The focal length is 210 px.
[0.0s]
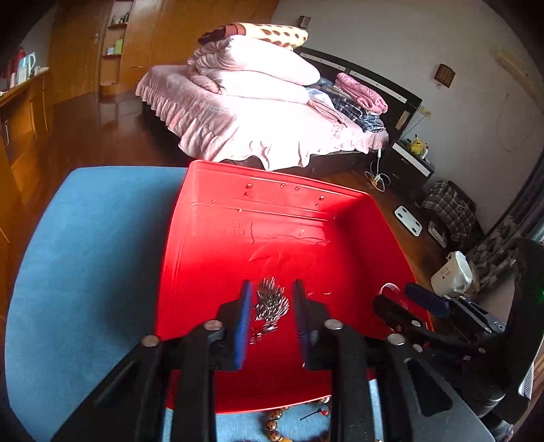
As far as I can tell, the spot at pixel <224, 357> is 66mm from the camera.
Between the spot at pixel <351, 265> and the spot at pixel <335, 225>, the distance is 70mm.
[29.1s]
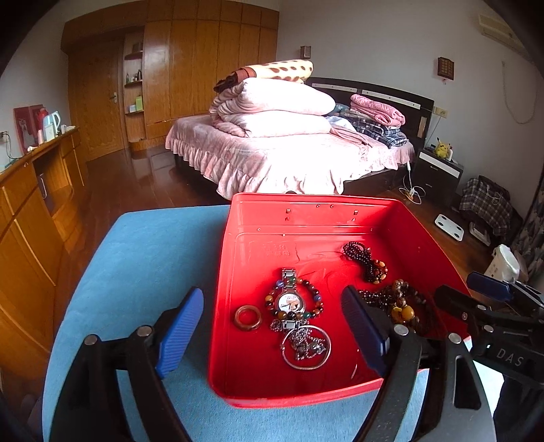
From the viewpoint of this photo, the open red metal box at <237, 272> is 246mm away.
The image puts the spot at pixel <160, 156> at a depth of 2316mm.
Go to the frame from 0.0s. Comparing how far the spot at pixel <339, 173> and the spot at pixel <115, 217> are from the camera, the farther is the spot at pixel <339, 173>.
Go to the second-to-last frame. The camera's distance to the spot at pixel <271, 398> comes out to 128mm.
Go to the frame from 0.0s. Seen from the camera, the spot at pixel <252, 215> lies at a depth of 276mm.
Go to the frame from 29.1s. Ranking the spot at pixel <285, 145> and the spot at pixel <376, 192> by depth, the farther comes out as the spot at pixel <376, 192>.
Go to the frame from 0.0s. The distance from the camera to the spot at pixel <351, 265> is 276mm.
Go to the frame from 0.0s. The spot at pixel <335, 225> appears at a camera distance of 315mm.
